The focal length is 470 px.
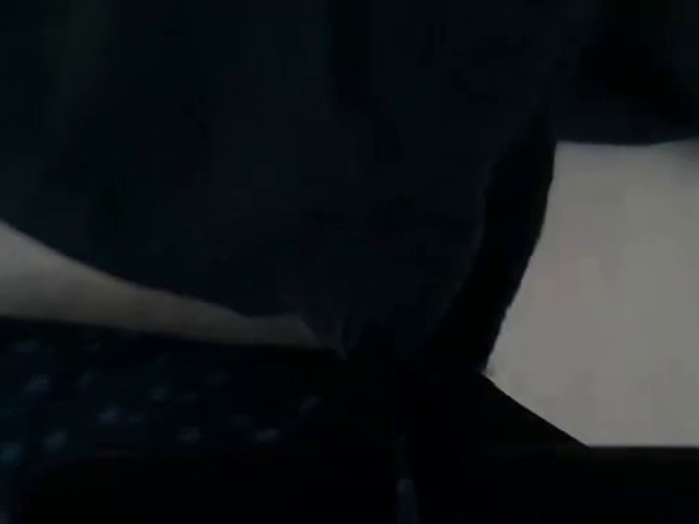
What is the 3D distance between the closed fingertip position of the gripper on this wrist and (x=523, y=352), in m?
0.083

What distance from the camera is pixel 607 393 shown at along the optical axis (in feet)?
0.572

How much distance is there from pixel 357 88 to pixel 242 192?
0.048 metres

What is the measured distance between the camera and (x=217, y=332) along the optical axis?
0.175 metres

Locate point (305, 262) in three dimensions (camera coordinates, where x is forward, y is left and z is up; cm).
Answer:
(15.0, 1.4, 0.0)

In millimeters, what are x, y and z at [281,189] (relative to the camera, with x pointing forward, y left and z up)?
(151, 21, 23)

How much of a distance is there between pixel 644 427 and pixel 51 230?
22.5cm

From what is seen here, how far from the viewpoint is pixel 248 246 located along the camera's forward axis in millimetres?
155

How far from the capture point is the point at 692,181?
0.151 m

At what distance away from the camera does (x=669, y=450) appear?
0.036 metres

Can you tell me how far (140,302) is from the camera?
173 millimetres

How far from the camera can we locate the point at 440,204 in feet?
0.488

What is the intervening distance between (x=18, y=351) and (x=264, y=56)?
5.07 inches

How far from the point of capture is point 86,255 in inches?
6.39

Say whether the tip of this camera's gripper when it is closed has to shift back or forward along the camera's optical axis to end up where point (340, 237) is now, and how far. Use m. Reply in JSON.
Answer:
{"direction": "forward", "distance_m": 0.039}

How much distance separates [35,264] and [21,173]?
0.040 meters

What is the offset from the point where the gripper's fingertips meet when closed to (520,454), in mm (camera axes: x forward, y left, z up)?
(-61, -7, 0)

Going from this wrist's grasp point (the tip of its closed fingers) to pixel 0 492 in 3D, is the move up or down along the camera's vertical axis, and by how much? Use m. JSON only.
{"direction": "down", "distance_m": 0.053}

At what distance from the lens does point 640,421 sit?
0.580 ft

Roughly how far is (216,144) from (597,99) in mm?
119

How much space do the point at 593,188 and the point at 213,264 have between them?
0.127 meters

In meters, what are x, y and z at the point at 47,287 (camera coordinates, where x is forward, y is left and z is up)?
(0.177, 0.114, -0.010)
